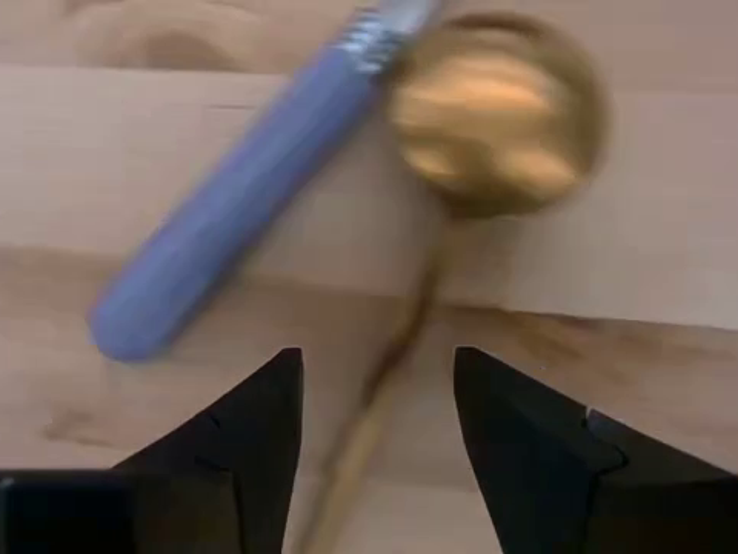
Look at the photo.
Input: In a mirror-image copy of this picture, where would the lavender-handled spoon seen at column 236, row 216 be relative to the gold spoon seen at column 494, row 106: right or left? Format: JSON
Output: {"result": "right"}
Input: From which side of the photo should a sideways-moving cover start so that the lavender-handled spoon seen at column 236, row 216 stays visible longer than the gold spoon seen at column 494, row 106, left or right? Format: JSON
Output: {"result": "right"}
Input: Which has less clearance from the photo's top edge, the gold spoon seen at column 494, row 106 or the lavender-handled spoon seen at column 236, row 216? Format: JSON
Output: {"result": "the gold spoon"}
